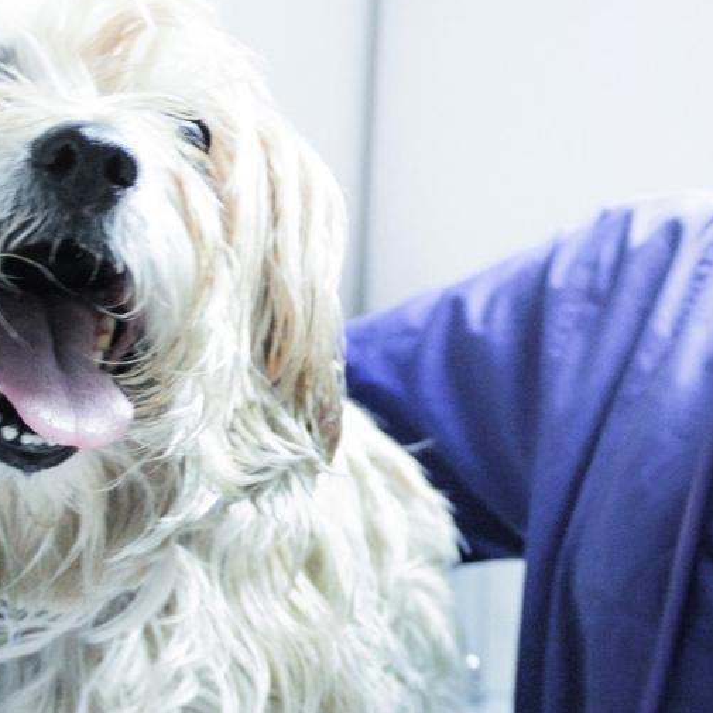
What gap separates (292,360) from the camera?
848 millimetres

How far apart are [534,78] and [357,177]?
0.90 ft

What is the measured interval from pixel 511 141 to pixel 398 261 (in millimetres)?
218

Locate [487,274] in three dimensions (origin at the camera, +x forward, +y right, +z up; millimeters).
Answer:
(1196, 104, 65)

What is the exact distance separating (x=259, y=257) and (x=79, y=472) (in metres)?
0.15

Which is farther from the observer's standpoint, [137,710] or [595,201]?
[595,201]

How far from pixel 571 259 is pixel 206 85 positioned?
426 mm

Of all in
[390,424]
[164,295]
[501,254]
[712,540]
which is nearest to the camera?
[164,295]

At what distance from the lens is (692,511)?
3.21ft

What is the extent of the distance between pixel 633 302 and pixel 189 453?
0.45m

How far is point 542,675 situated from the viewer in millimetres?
1064

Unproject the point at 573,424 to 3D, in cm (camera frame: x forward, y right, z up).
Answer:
(109, 16, -5)

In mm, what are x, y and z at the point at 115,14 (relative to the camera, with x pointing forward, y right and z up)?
(859, -133, 190)

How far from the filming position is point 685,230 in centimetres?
116

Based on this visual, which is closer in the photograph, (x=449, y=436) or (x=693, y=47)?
(x=449, y=436)

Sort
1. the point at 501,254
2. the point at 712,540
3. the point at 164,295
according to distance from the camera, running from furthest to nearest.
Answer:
the point at 501,254, the point at 712,540, the point at 164,295

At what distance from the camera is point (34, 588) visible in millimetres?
839

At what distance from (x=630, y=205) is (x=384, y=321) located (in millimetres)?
220

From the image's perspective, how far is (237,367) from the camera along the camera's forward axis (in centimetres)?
81

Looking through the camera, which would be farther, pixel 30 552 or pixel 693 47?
pixel 693 47

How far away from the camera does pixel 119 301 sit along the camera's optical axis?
2.49ft

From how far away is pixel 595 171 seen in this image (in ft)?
5.15

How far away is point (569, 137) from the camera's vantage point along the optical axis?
61.9 inches
